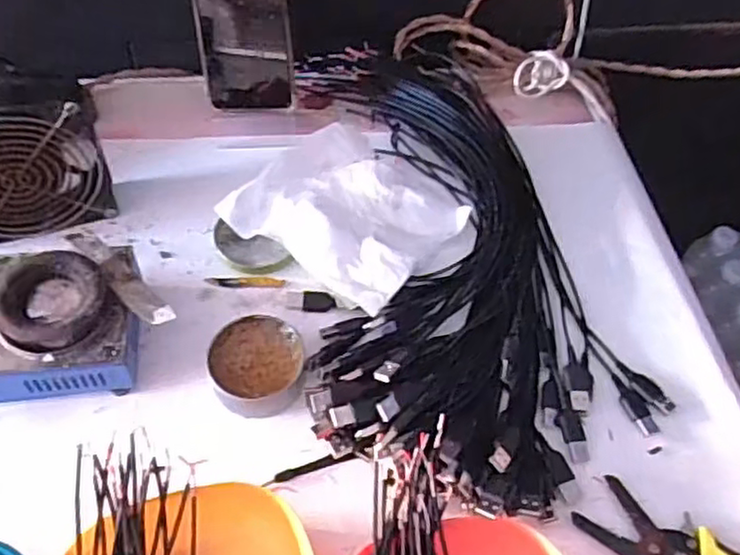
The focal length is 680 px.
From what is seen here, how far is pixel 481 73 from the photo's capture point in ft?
2.155

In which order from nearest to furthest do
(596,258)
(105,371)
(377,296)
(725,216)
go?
(105,371) < (377,296) < (596,258) < (725,216)

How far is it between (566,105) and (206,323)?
0.390m

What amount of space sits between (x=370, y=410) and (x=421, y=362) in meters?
0.055

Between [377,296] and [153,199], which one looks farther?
[153,199]

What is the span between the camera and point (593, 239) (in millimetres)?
561

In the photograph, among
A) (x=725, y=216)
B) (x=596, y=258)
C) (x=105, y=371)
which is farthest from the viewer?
(x=725, y=216)

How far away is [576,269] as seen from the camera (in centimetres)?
54.0

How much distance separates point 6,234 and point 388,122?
0.325 metres

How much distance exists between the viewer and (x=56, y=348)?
433mm

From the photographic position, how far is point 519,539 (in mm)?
401

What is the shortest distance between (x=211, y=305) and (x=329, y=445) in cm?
14.2

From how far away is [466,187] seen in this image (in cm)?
56.3

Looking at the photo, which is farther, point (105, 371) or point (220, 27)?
point (220, 27)

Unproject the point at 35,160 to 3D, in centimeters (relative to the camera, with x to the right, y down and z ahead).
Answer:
(-23.5, -8.3, 48.1)

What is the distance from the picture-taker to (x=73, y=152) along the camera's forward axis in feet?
1.615

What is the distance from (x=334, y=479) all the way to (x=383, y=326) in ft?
0.363

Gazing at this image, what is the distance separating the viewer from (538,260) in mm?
528

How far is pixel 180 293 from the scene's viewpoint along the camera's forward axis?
50.5 cm

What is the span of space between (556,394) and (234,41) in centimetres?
38.1

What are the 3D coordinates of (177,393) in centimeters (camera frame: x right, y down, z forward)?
(-13.0, 7.8, 46.3)

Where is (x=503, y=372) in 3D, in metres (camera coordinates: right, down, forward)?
(0.092, 0.066, 0.471)
